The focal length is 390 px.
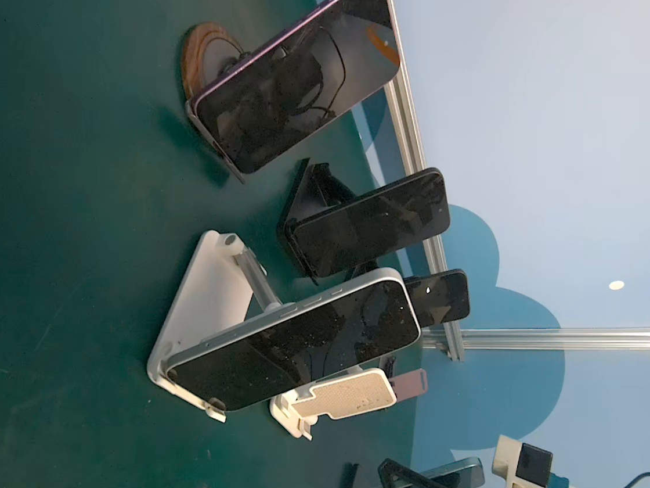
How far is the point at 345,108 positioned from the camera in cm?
29.4

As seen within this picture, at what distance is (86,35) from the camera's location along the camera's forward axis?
21.7cm

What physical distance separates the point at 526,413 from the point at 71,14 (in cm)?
90.7

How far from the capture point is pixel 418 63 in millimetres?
529

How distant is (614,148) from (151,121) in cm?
59.4

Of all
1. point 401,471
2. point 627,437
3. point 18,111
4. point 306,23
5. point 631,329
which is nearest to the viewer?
point 18,111

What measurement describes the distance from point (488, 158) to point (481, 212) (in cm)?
10.7

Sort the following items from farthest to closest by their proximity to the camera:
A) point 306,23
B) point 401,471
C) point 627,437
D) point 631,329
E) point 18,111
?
point 631,329
point 627,437
point 401,471
point 306,23
point 18,111

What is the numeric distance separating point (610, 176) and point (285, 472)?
1.932ft

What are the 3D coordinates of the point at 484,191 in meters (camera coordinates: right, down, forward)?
(0.264, -0.077, 0.643)

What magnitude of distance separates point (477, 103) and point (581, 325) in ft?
1.837

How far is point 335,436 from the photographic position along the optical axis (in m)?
0.441

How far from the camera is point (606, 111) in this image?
51.5 cm

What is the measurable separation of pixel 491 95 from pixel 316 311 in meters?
0.456

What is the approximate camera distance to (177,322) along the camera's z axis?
242mm

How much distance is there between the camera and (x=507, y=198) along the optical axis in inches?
25.38

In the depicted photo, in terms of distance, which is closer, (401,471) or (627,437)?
(401,471)

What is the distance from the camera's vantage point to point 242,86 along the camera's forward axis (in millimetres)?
262

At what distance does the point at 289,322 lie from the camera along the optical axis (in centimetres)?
21.2

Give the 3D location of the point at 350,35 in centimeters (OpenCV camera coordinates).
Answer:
(1.7, -12.3, 26.0)

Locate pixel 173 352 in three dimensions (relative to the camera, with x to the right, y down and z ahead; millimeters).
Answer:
(-92, 63, 236)

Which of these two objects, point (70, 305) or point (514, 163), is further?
point (514, 163)

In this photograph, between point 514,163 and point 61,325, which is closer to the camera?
point 61,325
